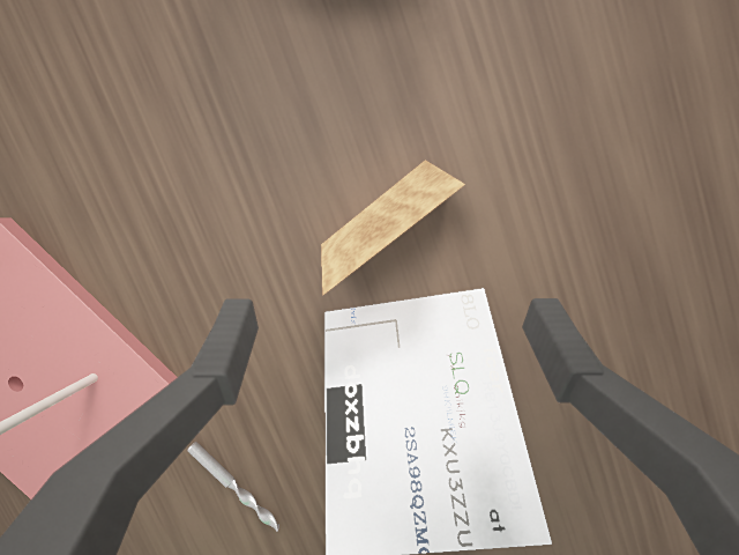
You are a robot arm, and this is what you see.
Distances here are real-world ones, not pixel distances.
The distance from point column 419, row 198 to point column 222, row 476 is 0.223 m.
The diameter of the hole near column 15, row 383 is 0.011 m.
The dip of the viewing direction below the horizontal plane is 79 deg.
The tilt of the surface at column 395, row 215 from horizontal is 70 deg.
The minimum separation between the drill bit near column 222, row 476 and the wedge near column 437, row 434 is 0.076 m.
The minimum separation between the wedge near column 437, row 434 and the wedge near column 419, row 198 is 0.022 m.
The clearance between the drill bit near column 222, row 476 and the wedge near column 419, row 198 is 0.154 m.
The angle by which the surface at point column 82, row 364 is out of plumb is 90 deg.
